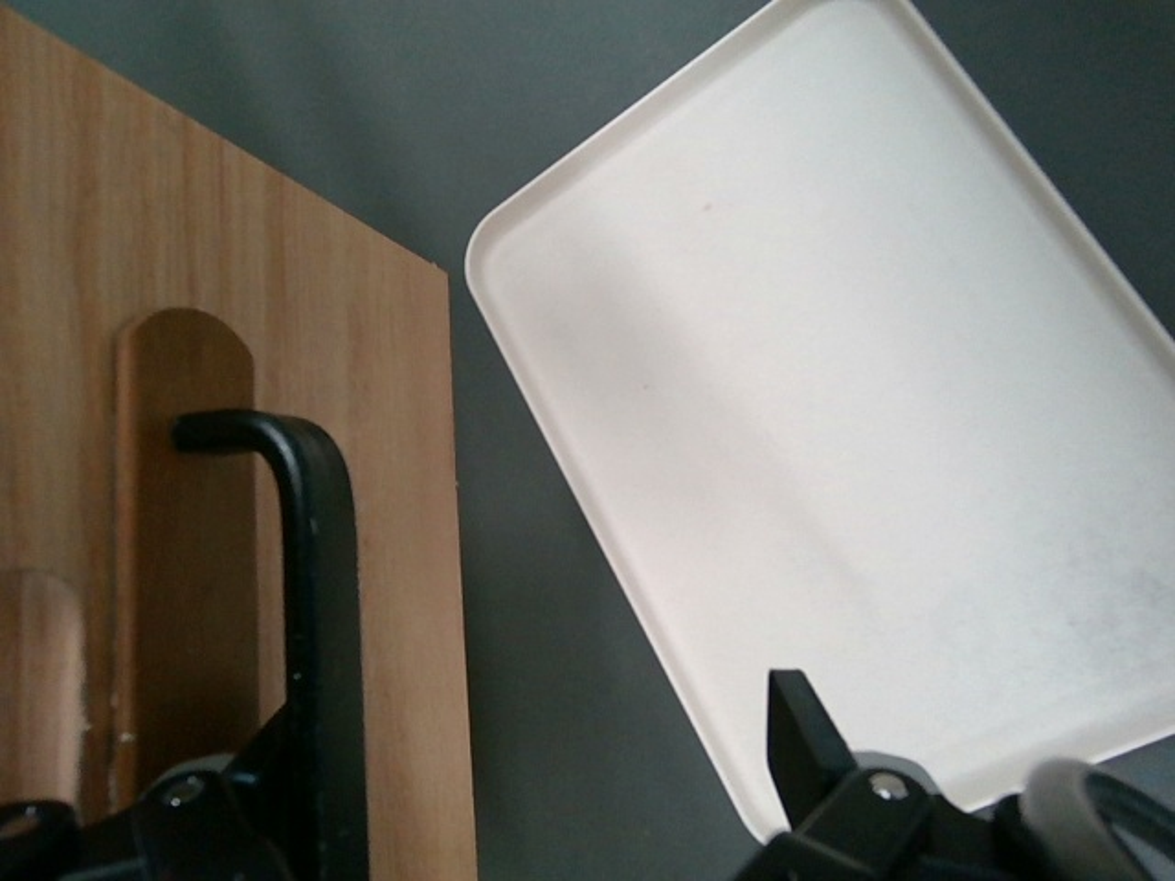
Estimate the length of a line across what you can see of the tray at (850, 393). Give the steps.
Real size ≈ 38.1 cm
Edges: (691, 64), (1045, 755)
Size in the image = √((1045 − 691)² + (755 − 64)²) = 776 px
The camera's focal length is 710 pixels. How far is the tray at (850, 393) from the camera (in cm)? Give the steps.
Depth = focal length × real size / size in the image = 710 × 38.1 / 776 = 34.9 cm
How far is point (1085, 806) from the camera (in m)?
0.088
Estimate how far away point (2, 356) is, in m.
0.127
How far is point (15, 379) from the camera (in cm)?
12.8
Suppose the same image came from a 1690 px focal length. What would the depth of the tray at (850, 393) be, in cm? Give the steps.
Depth = focal length × real size / size in the image = 1690 × 38.1 / 776 = 83.0 cm
